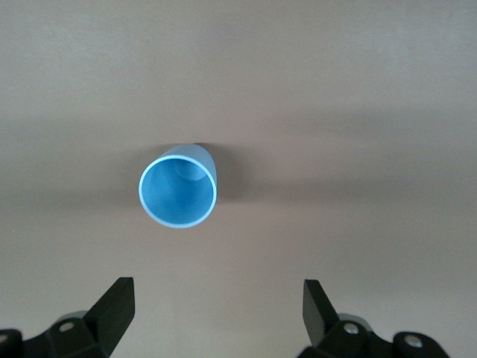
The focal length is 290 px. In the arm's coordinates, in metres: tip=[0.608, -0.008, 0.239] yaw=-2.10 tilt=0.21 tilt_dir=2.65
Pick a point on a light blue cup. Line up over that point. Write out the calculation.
Light blue cup: pixel (177, 184)
Spot straight below the gripper: (229, 167)
Offset right in the image ≈ -0.068 m
Offset up in the image ≈ -0.017 m
Image right, in the arm's axes = (cos(yaw), sin(yaw)) = (cos(-2.10), sin(-2.10)) = (-0.505, -0.863)
Image up, in the arm's axes = (-sin(yaw), cos(yaw)) = (0.863, -0.505)
Move = offset right × image right + offset up × image up = -0.068 × (-0.505, -0.863) + (-0.017) × (0.863, -0.505) = (0.020, 0.067) m
Target = tip + move = (0.608, -0.008) + (0.020, 0.067) = (0.628, 0.059) m
Length of the move = √(0.020² + 0.067²) = 0.070 m
Lined up to begin with (within 0.02 m)? 0.070 ≥ 0.02, so no
